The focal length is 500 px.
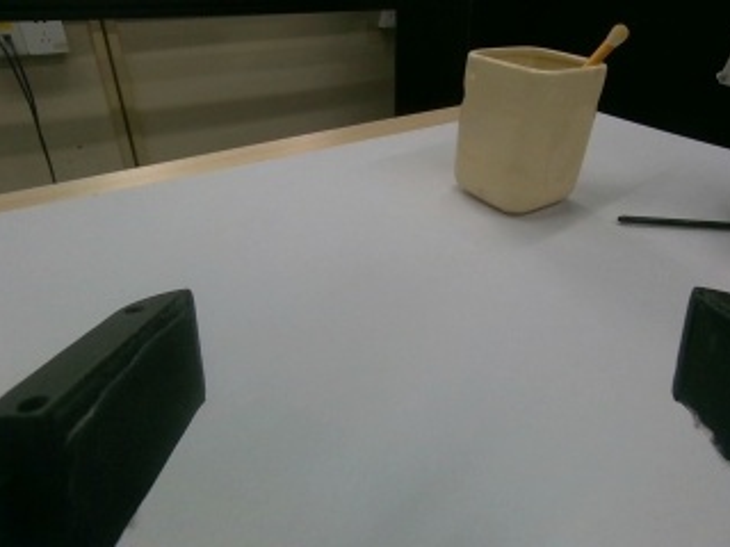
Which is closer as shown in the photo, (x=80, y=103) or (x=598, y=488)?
(x=598, y=488)

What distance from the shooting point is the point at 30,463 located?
0.056 meters

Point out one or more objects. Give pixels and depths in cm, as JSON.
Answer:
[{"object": "cup", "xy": [525, 126], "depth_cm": 34.4}, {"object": "rod", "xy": [680, 219], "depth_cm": 38.0}]

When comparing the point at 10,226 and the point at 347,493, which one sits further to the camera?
the point at 10,226

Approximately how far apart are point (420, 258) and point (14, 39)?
127.9 centimetres

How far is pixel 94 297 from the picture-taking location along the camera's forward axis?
0.947 feet

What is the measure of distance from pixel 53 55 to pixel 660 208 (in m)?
1.377

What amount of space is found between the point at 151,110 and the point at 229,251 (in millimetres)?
1289

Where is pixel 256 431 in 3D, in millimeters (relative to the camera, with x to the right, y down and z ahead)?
(-46, 68, 213)

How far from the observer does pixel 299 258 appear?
329mm

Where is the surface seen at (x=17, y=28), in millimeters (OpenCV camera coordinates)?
(-783, -554, 1150)

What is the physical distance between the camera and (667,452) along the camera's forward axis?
20.6 cm

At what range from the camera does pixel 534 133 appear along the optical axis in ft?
1.131

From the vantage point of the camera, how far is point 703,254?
1.131 ft

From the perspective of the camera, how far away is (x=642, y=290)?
0.306m

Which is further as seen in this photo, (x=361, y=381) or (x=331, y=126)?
(x=331, y=126)

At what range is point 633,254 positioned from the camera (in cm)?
34.3

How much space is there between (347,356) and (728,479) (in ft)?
0.569
